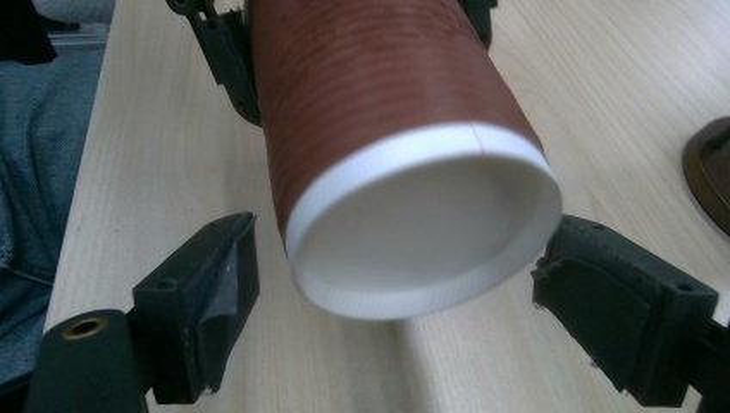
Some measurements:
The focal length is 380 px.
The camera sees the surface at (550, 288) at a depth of 0.090 metres.
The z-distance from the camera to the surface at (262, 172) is 0.190 metres.
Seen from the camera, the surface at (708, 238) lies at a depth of 0.195 metres.
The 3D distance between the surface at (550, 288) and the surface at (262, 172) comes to 0.144 metres.
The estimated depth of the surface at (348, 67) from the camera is 0.070 metres.
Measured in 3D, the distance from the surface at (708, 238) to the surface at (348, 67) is 0.226 metres.
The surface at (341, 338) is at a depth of 0.152 metres.
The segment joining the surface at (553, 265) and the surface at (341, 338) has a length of 0.093 metres.
